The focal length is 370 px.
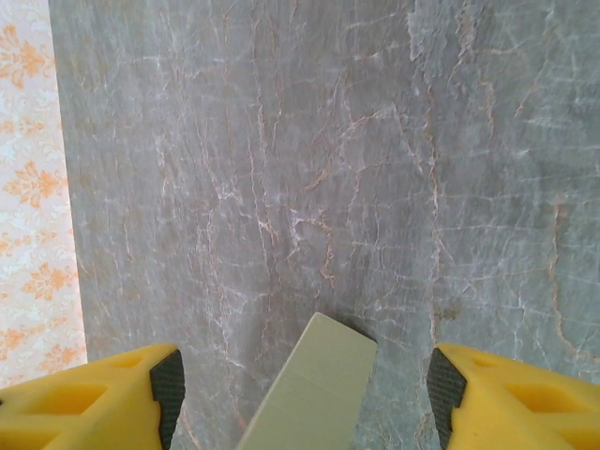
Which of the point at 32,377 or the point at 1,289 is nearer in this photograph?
the point at 1,289

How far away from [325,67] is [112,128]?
25.9 cm

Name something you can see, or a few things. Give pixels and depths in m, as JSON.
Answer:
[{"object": "paper box", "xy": [314, 398], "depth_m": 0.167}]

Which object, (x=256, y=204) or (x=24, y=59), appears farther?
(x=24, y=59)

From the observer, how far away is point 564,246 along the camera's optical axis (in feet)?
0.475

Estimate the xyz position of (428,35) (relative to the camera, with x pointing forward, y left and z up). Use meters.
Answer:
(0.159, -0.055, 0.082)

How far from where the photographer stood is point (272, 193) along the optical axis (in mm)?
240

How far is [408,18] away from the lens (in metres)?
0.163

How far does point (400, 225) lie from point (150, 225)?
0.258 m

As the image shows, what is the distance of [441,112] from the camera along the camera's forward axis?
0.534ft

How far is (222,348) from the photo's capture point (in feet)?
1.053

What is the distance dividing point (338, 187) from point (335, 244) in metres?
0.034

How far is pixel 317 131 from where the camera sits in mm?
207

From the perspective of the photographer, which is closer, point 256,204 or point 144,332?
point 256,204

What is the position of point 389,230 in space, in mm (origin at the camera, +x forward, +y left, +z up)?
(192, -45, -4)

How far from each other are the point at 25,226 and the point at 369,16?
0.483m

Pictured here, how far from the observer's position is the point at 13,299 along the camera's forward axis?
47.6 centimetres

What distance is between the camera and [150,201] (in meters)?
0.342
